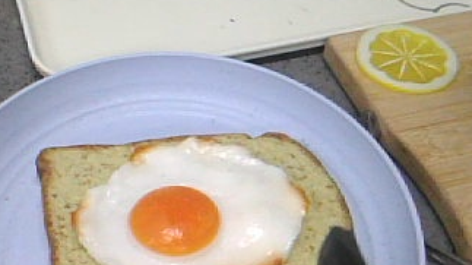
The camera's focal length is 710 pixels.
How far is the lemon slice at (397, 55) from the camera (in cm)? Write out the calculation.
True size ≈ 5.7 cm
Endpoints: (358, 42), (455, 75)
Size in pixels = √((455 − 358)² + (75 − 42)²) = 102 px
Distance from the camera = focal length × true size ÷ size in pixels = 710 × 5.7 ÷ 102 = 39.7 cm
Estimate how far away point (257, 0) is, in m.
0.482
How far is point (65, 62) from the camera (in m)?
0.438
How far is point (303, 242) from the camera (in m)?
0.324
